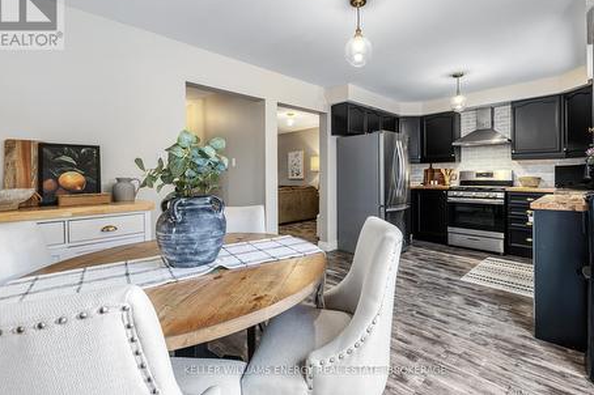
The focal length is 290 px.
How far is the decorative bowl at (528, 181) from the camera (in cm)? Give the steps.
Edges: (518, 179), (541, 180)
Real size ≈ 33.6 cm
Apparent size = sqrt((541 - 518)^2 + (180 - 179)^2) = 23 px
Depth = focal length * real size / apparent size = 290 * 33.6 / 23 = 423.7 cm
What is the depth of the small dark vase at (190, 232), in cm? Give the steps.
Edges: (190, 196), (190, 267)
Real size ≈ 29.0 cm
Apparent size = 267 - 196 = 71 px
Depth = focal length * real size / apparent size = 290 * 29.0 / 71 = 118.5 cm
